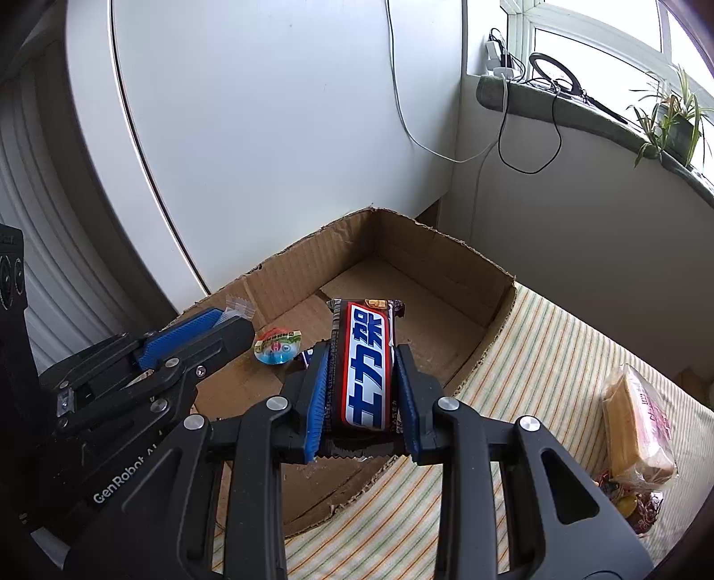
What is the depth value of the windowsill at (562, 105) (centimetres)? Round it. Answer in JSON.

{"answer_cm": 35}

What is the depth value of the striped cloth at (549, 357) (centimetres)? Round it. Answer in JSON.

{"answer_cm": 21}

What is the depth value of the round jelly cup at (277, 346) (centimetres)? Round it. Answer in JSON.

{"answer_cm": 21}

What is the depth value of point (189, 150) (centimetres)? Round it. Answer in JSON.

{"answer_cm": 18}

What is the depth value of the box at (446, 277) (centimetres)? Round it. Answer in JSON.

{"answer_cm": 25}

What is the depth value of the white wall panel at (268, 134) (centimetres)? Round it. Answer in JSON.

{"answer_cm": 24}

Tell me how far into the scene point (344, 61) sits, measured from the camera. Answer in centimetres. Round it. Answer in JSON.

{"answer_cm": 25}

